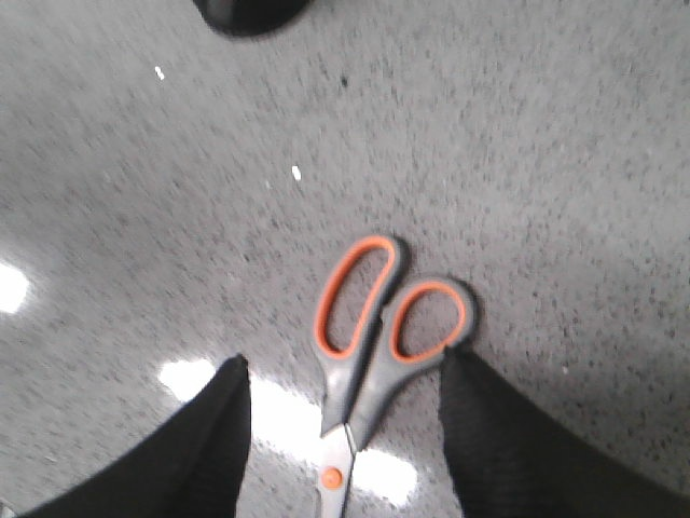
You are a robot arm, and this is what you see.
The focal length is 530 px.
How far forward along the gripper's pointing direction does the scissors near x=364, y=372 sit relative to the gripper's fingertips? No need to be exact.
Approximately 0.12 m.
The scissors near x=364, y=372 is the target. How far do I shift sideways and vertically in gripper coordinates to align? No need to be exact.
0.01 m to the right / 0.08 m down.
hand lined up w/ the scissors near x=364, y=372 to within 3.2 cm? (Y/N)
N.
